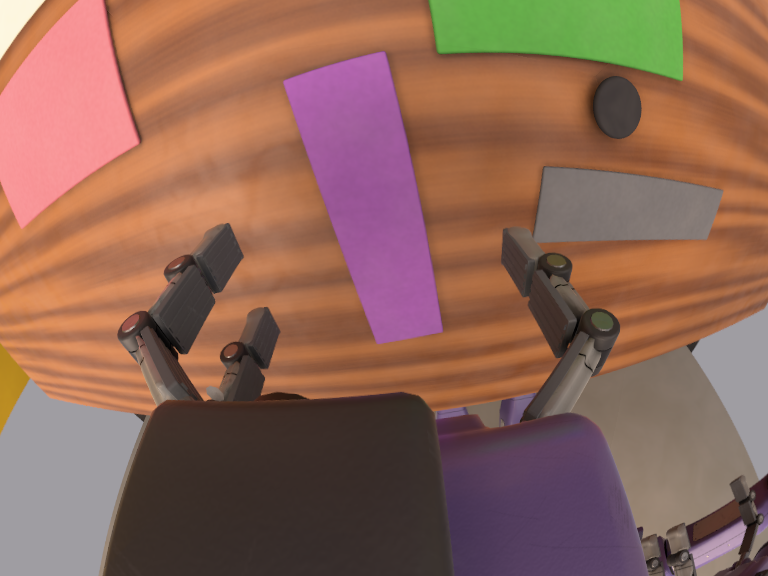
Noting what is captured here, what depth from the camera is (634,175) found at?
0.175 m

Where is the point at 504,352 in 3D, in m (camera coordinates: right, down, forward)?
(0.121, 0.065, 0.295)

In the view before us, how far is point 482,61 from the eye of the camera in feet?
0.460

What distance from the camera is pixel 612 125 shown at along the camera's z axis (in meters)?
0.145

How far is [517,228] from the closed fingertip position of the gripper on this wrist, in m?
0.072

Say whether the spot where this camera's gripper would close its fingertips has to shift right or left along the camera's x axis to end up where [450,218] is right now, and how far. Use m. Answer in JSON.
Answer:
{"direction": "right", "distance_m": 0.050}

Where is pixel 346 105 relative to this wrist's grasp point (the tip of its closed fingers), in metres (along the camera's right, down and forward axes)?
(-0.016, -0.090, 0.001)

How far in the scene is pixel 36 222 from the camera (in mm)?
175

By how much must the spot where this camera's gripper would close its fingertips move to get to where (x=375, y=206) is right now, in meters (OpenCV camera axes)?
(-0.001, -0.040, 0.042)

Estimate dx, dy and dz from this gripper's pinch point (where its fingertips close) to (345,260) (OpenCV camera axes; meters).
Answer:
(-0.023, -0.007, 0.067)

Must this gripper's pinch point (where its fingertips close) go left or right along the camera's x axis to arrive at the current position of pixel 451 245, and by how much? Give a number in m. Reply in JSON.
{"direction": "right", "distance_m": 0.053}

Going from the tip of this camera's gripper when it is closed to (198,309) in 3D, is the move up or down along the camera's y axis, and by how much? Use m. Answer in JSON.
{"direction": "down", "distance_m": 0.021}

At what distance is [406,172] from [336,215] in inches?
2.09

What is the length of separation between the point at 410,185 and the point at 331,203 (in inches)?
2.02

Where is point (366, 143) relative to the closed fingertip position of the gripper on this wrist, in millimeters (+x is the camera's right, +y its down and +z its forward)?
(-6, -72, 16)

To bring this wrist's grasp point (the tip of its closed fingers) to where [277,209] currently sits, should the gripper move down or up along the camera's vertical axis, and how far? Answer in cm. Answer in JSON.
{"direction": "up", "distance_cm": 4.0}

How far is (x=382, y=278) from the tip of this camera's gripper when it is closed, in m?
0.077

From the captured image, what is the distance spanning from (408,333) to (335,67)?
0.210 m

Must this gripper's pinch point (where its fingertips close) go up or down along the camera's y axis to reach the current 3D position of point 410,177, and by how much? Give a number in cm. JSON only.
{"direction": "up", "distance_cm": 5.5}

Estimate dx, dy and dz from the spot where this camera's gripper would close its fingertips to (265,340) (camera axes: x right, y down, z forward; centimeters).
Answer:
(-5.9, 4.1, 0.5)
